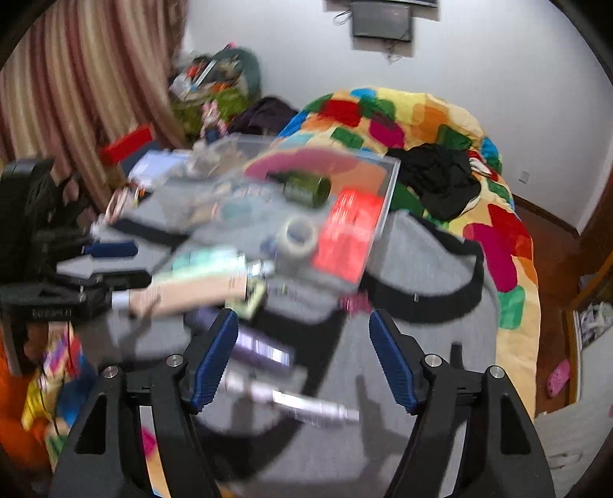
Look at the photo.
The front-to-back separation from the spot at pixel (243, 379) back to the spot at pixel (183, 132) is 150.3 cm.
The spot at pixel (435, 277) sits 21.9 cm from the camera.
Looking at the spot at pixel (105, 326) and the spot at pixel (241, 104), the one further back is the spot at pixel (241, 104).
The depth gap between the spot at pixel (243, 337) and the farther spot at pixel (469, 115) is 46.3 cm.
